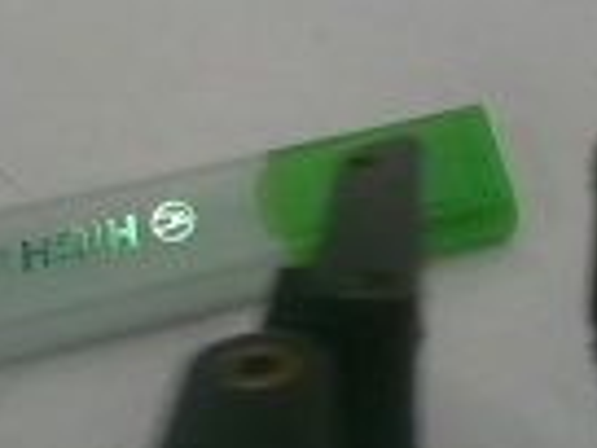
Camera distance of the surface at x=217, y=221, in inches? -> 6.4 inches.
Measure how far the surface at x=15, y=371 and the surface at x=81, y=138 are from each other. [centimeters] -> 4.5 centimeters.
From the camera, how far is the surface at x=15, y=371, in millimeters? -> 171 millimeters.
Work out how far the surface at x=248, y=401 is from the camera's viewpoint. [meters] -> 0.069 meters.
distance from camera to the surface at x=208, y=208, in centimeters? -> 16.2 centimeters.
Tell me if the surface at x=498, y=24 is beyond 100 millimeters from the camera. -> Yes.
